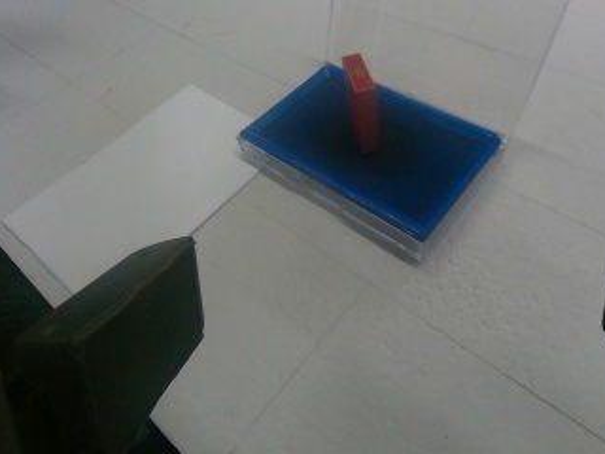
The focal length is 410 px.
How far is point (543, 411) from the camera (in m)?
0.17
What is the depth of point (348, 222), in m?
0.23
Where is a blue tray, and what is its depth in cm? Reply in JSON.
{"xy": [437, 178], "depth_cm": 21.9}
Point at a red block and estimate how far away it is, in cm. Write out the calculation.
Pixel: (362, 101)
Edges: (356, 53), (370, 152)
Size in the image = sqrt((370 - 356)^2 + (152 - 53)^2) = 100 px
Real size ≈ 5.2 cm
Distance = focal length * real size / size in the image = 410 * 5.2 / 100 = 21.3 cm
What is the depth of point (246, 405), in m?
0.18
